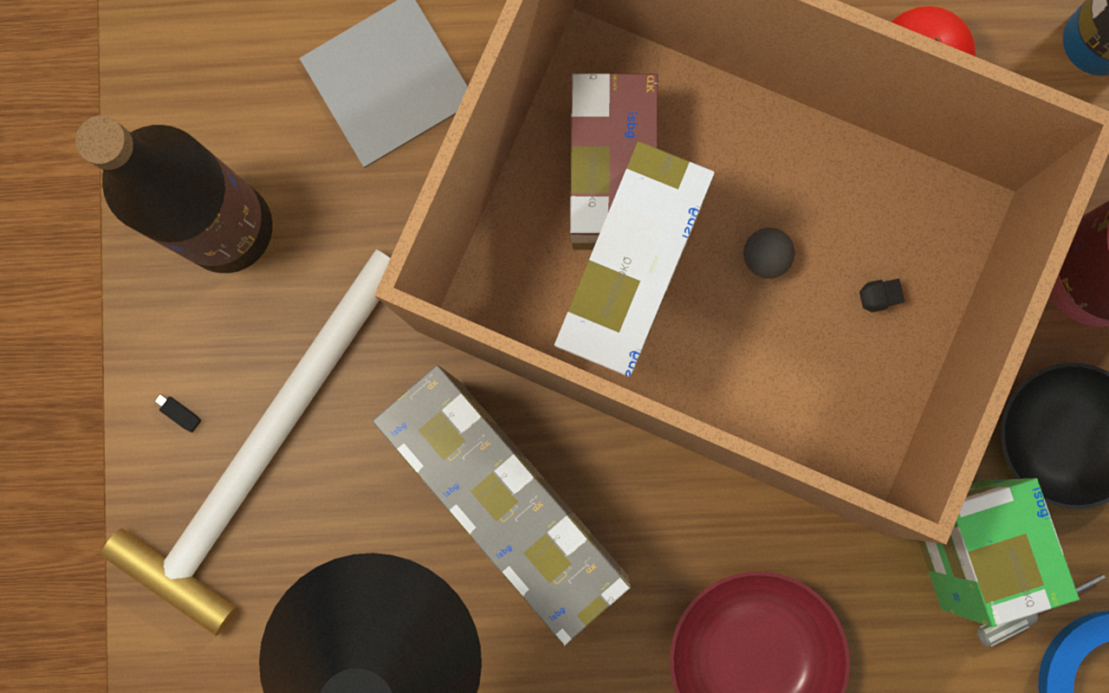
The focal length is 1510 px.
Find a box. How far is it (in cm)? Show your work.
Position in the image: (503, 503)
Edges: (406, 390), (599, 614)
Size in pixels = sqrt((599 - 406)^2 + (614 - 390)^2) = 296 px
Physical size ≈ 20.2 cm
Depth = focal length * physical size / size in pixels = 1510 * 20.2 / 296 = 103.0 cm
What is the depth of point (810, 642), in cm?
116.0
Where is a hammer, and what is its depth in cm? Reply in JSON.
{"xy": [245, 469], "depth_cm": 117.2}
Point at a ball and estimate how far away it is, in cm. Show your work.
Position in the image: (768, 253)
Edges: (751, 271), (787, 234)
Size in pixels = sqrt((787 - 751)^2 + (271 - 234)^2) = 52 px
Physical size ≈ 3.9 cm
Depth = focal length * physical size / size in pixels = 1510 * 3.9 / 52 = 113.2 cm
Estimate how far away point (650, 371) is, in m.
1.190
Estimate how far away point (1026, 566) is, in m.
1.012
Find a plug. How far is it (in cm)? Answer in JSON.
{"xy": [881, 294], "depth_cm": 117.0}
